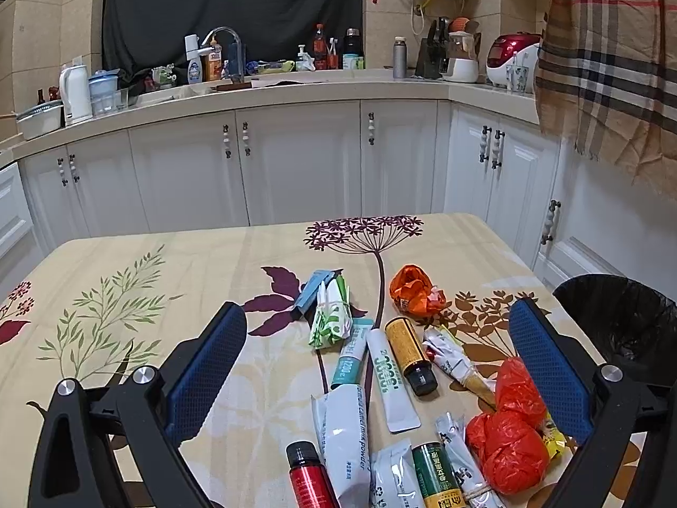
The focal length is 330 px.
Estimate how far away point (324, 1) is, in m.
1.42
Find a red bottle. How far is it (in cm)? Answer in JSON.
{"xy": [320, 50], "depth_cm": 152.9}
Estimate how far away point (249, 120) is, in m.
1.03
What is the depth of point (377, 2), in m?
1.44
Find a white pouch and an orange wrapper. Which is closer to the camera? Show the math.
White pouch: pixel (400, 412), depth ~ 20.9 cm
Orange wrapper: pixel (414, 295), depth ~ 30.1 cm
Depths: 20.9 < 30.1
Closer to the camera: white pouch
